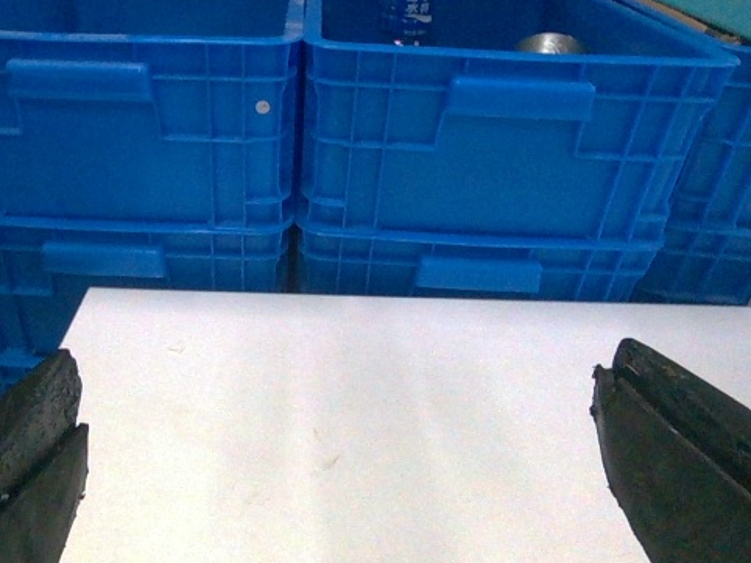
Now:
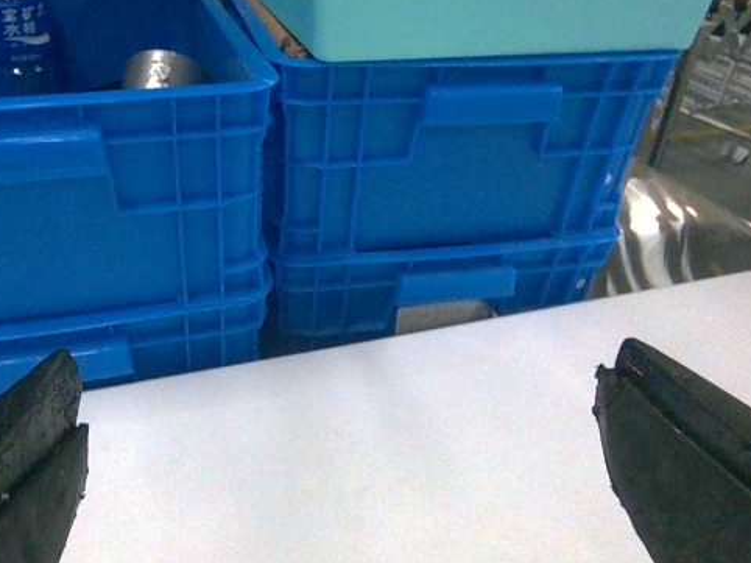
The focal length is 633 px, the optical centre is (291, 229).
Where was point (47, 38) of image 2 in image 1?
[430, 18]
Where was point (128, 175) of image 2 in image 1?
[594, 124]
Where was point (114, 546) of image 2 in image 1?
[564, 407]
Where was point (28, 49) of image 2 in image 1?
[418, 25]
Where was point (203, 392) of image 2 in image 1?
[598, 316]
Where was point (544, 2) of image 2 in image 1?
out of view
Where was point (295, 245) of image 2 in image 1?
[680, 210]
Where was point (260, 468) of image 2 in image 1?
hidden
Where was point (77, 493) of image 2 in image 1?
on the gripper
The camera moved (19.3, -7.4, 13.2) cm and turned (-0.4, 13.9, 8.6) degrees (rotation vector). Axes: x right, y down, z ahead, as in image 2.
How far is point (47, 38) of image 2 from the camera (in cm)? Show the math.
In image 1: (430, 18)
Lens distortion: small
Corrected for the turn = (430, 18) rotated by (0.4, -13.9, -8.6) degrees = (242, 10)
Parallax in x = 242 - 47 = 195 px
Pixels from centre = 242 - 291 = -49 px
Depth = (focal length * move right - pixels from centre * move ahead) / parallax = (633 * 19.3 - (-49) * 13.2) / 195 = (12216.9 - (-646.8)) / 195 = 12863.7 / 195 = 66.0 cm
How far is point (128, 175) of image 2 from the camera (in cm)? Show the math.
In image 1: (594, 124)
Lens distortion: small
Corrected for the turn = (594, 124) rotated by (0.4, -13.9, -8.6) degrees = (405, 98)
Parallax in x = 405 - 128 = 277 px
Pixels from centre = 405 - 291 = 114 px
Depth = (focal length * move right - pixels from centre * move ahead) / parallax = (633 * 19.3 - 114 * 13.2) / 277 = (12216.9 - 1504.8) / 277 = 10712.1 / 277 = 38.7 cm
